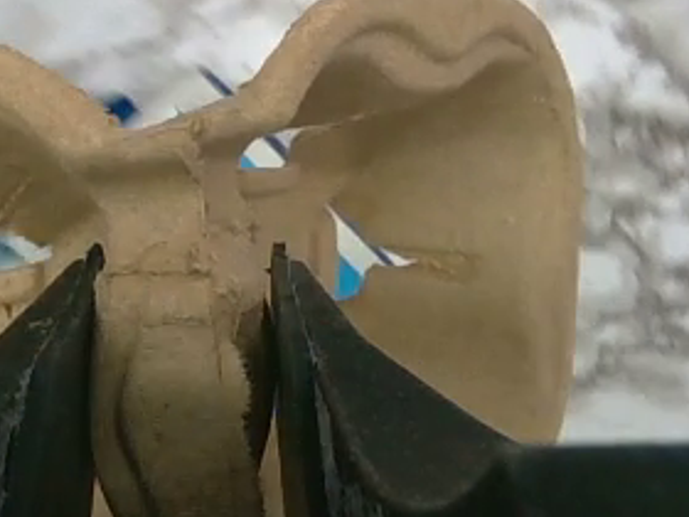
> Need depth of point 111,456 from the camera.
about 12.6 cm
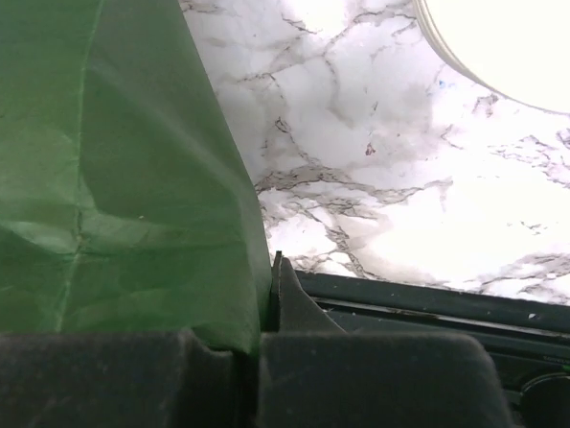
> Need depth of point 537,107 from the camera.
about 9.1 cm
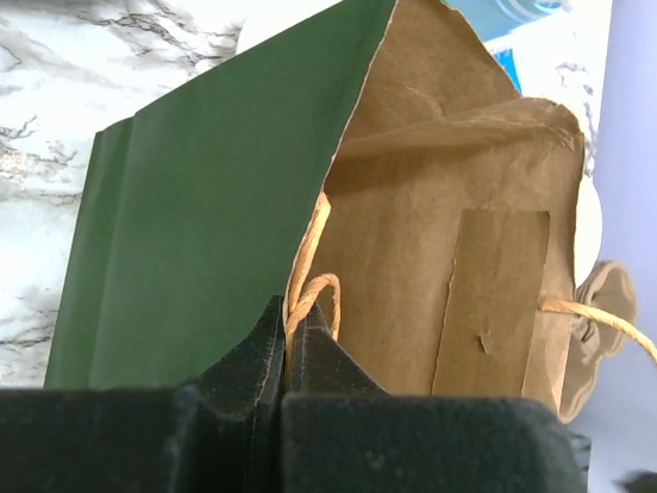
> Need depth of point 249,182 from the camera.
about 16.0 cm
